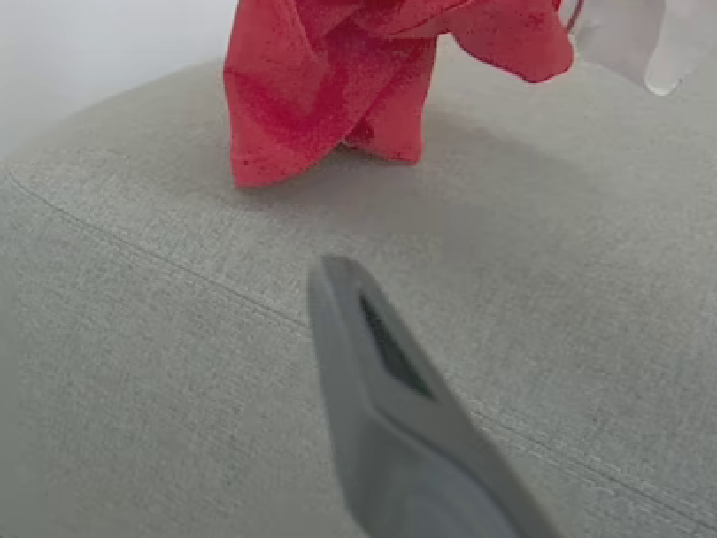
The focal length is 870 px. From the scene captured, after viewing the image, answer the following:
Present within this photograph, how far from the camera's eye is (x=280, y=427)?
381 mm

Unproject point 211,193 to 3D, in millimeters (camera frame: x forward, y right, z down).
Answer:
(427, -72, -38)

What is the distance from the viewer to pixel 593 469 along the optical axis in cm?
35.8

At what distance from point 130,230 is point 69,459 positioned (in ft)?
0.41

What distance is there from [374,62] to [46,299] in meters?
0.20

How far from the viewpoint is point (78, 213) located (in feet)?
1.37

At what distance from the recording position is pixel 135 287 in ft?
1.32

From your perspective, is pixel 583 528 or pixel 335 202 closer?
pixel 583 528

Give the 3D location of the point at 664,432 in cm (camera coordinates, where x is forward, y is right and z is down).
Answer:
(36.7, 11.5, 6.3)

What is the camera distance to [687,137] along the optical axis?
0.57m

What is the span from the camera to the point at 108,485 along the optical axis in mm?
421

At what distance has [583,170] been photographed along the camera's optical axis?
1.667ft

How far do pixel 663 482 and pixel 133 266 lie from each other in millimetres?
236

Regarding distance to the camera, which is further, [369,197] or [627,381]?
[369,197]

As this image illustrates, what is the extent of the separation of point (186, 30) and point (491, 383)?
1.766 ft

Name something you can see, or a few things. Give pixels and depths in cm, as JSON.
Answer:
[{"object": "seat", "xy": [678, 379], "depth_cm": 38.5}]

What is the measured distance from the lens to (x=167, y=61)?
0.78 meters
